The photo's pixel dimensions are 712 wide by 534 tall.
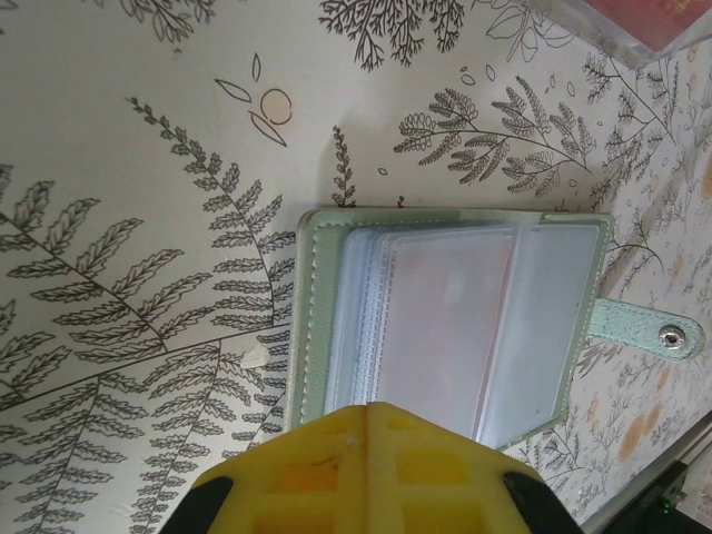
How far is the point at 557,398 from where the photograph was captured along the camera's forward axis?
0.206 meters

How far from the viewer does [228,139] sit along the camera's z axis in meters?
0.088

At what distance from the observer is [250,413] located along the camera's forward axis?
109 millimetres

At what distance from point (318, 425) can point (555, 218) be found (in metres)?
0.123

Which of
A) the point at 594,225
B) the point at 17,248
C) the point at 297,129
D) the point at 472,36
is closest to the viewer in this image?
the point at 17,248

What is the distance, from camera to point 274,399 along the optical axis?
0.112 meters

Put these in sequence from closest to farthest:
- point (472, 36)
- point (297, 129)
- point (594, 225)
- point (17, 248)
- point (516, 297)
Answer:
point (17, 248), point (297, 129), point (472, 36), point (516, 297), point (594, 225)

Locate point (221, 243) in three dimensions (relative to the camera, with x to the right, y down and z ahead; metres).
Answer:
(-0.029, -0.005, 0.093)

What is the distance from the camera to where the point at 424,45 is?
0.367ft

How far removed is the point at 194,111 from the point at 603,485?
370 millimetres

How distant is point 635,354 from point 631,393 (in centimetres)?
3.6

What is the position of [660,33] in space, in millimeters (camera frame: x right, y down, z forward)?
(111, -87, 159)

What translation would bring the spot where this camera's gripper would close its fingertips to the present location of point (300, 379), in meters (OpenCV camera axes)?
(-0.017, -0.006, 0.015)

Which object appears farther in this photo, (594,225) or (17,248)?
(594,225)

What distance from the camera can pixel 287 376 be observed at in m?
0.110

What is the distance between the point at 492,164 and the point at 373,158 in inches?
1.97

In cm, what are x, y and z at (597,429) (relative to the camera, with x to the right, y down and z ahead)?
(15.4, 10.5, 27.7)

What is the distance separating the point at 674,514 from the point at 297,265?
0.480m

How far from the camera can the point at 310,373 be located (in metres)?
0.109

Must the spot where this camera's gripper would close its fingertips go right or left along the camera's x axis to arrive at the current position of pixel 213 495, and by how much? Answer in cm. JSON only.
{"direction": "left", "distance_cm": 2.2}

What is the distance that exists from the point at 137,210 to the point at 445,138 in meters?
0.084

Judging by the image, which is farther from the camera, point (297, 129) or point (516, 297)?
point (516, 297)

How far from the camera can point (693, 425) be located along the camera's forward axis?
0.467 meters

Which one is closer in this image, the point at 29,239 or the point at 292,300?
the point at 29,239

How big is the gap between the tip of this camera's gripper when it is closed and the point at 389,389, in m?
0.029

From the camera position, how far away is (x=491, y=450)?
0.070 metres

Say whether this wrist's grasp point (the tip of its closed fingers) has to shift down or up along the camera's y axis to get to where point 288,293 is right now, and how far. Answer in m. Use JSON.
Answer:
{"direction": "up", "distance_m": 0.028}
